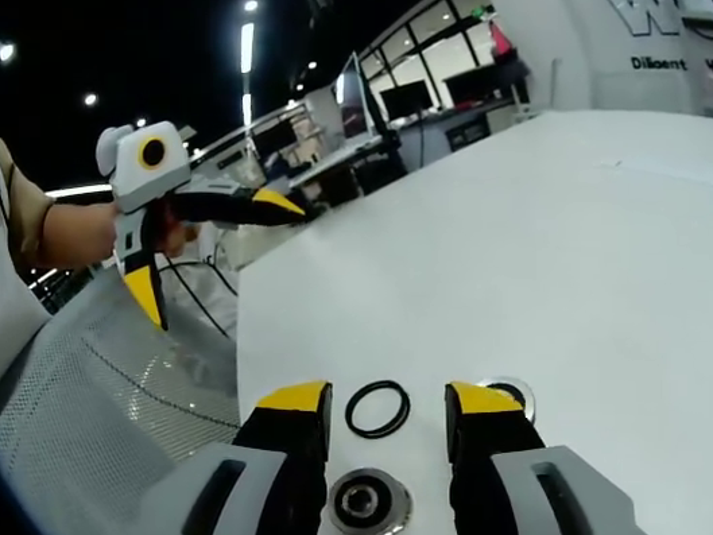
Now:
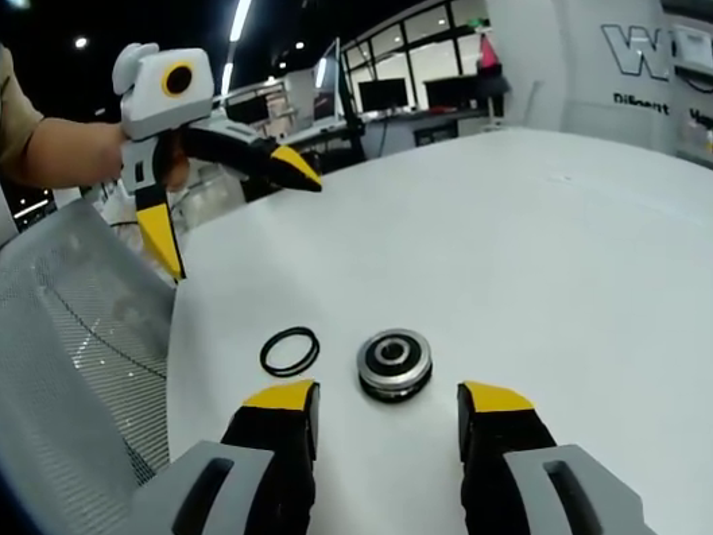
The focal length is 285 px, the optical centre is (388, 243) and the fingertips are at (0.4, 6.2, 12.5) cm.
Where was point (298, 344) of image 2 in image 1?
[386, 400]
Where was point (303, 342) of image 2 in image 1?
[392, 398]
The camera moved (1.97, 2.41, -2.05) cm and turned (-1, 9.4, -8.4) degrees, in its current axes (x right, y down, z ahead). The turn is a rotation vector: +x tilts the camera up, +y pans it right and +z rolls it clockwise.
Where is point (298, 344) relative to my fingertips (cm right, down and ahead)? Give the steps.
Match in image 1: (386, 400)
Lens distortion: too large to triangulate
Depth ≈ 19.2 cm
Right of the camera ≈ -6.6 cm
Down from the camera ≈ 7.4 cm
Offset = (right, down, depth) - fingertips = (-6.6, 7.4, 19.2) - (0.4, 6.2, 12.5) = (-7.0, 1.2, 6.7) cm
Would the fingertips close on that exact spot? no
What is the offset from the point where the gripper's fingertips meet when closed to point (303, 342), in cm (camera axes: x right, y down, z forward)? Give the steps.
Match in image 1: (392, 398)
Lens distortion: too large to triangulate
Depth ≈ 19.3 cm
Right of the camera ≈ -6.2 cm
Down from the camera ≈ 7.3 cm
Offset = (right, down, depth) - fingertips = (-6.2, 7.3, 19.3) - (0.4, 6.2, 12.5) = (-6.6, 1.1, 6.8) cm
Would the fingertips close on that exact spot? no
